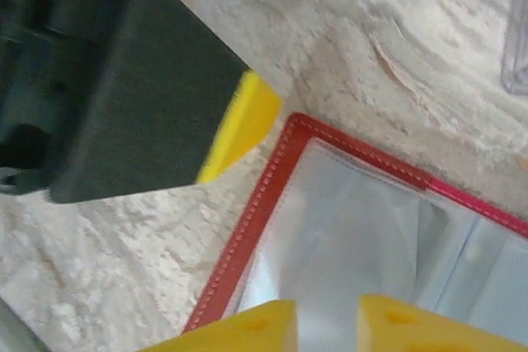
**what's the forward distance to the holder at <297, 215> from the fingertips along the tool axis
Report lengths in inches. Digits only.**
3.0

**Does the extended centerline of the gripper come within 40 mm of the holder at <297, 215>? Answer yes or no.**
Yes

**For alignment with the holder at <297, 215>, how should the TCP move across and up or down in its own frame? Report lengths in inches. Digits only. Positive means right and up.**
(-0.4, -1.1)

